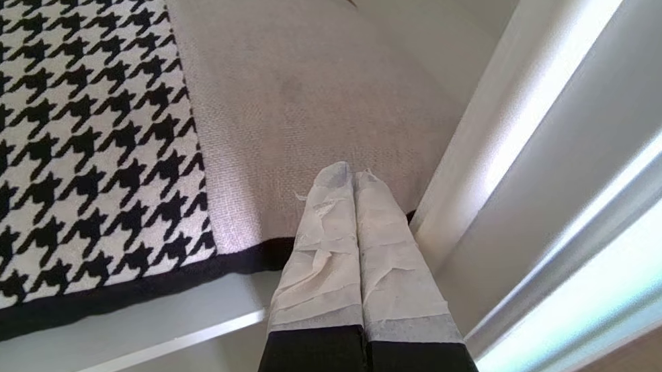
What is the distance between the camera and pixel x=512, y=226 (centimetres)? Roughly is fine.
about 19 cm
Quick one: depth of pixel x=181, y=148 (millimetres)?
about 237 mm
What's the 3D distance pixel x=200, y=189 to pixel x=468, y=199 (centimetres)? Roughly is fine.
about 14 cm
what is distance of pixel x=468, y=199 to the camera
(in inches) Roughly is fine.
about 8 in
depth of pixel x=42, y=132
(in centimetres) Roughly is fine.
about 22 cm
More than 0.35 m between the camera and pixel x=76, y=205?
no
